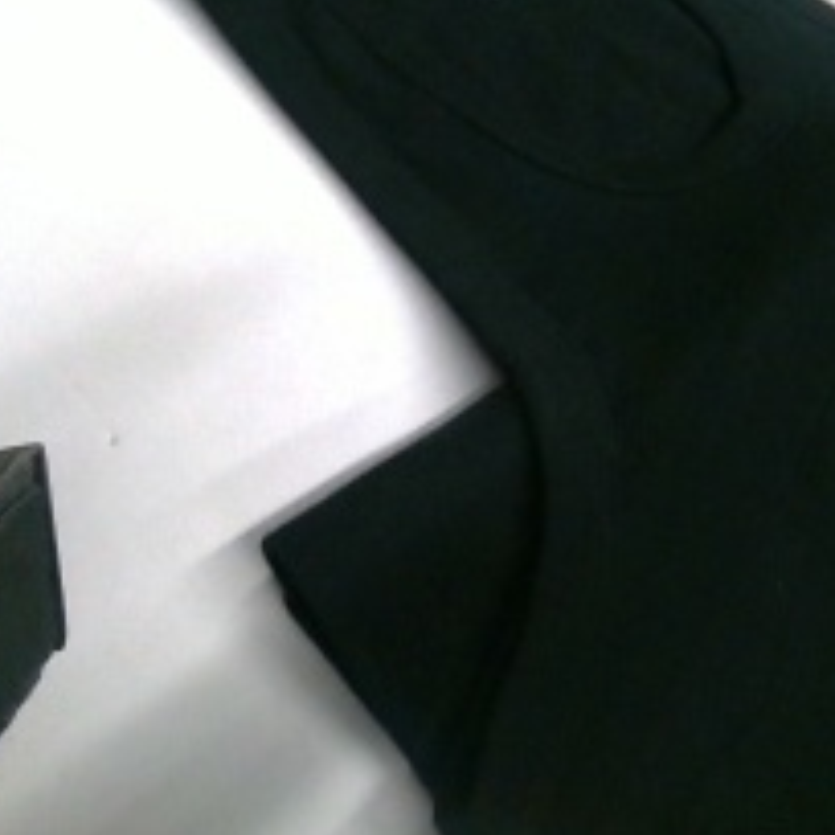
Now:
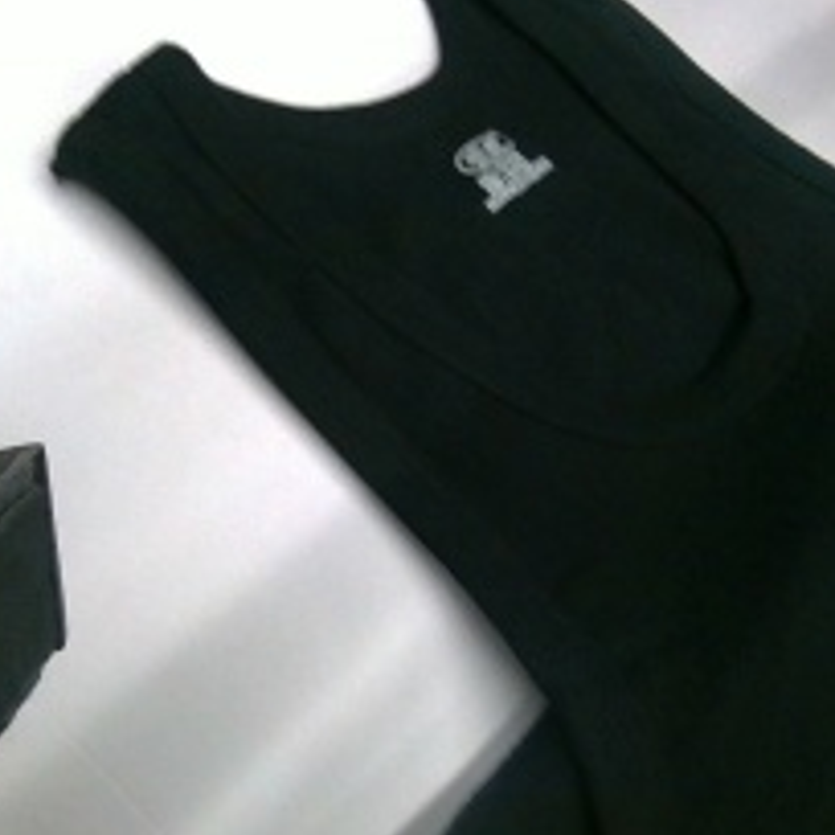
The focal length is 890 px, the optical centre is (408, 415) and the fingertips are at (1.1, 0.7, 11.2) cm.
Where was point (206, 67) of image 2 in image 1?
out of view
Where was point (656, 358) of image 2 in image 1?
[642, 130]
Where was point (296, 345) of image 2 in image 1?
[288, 55]
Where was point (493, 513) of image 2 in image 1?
[464, 217]
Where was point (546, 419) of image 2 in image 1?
[527, 157]
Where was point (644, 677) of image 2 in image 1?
[601, 348]
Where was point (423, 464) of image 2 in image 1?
[400, 169]
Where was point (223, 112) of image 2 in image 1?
out of view
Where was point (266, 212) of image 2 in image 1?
out of view
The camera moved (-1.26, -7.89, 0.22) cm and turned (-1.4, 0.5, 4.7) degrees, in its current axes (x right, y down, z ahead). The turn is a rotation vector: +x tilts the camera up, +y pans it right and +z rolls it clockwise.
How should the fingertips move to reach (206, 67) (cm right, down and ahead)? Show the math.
Same point in image 1: out of view, so can't triangulate
Depth ≈ 26.8 cm
Right of the camera = (x − centre x) × depth / focal length = (206 − 408) × 26.8 / 890 = -6.1 cm
Down from the camera = (y − centre y) × depth / focal length = (67 − 415) × 26.8 / 890 = -10.5 cm
From the fingertips = (right, down, depth) − fingertips = (-6.1, -10.5, 26.8) − (1.1, 0.7, 11.2) = (-7.2, -11.2, 15.6) cm
Between the fingers? no
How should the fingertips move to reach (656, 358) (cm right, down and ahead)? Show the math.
Same point in image 1: (642, 130)
Lens distortion: small
With the camera's turn undone = (642, 130) rotated by (1.4, -0.5, -4.7) degrees = (610, 88)
Disparity in y = 88 − 358 = -270 px
Pixels from centre = 88 − 415 = -327 px
Depth = (focal length × move down − pixels from centre × move ahead) / disparity = (890 × (-7.89) − (-327) × 0.22) / (-270) = (-7022.1 − (-71.94)) / (-270) = -6950.16 / (-270) = 25.7 cm
Right of the camera = (x − centre x) × depth / focal length = (656 − 408) × 25.7 / 890 = 7.2 cm
Down from the camera = (y − centre y) × depth / focal length = (358 − 415) × 25.7 / 890 = -1.6 cm
From the fingertips = (right, down, depth) − fingertips = (7.2, -1.6, 25.7) − (1.1, 0.7, 11.2) = (6.1, -2.3, 14.5) cm
Between the fingers? no
